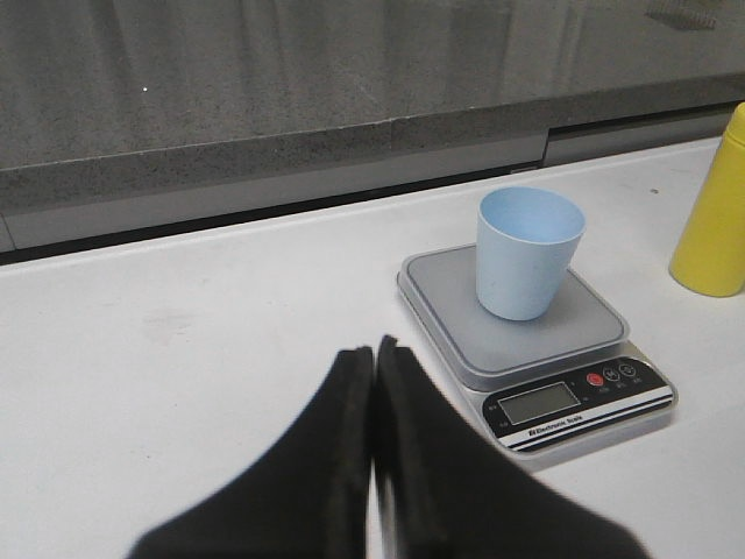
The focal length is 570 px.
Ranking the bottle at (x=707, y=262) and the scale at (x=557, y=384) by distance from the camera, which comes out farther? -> The bottle
